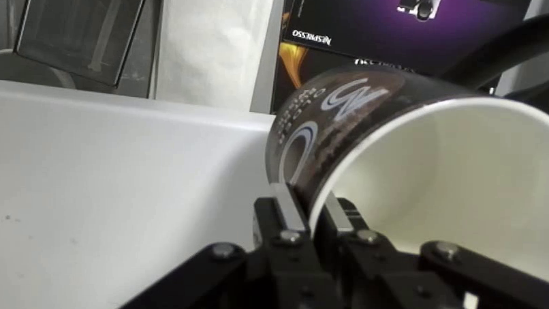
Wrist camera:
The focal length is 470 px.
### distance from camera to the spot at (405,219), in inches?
Around 9.7 in.

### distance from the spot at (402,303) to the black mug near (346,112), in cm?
Around 8.9 cm.

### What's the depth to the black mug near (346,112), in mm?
Around 173 mm.

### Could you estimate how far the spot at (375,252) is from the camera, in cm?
Around 12.7 cm.

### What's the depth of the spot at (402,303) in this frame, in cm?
Around 9.6 cm.

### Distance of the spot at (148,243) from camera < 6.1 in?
Nope.

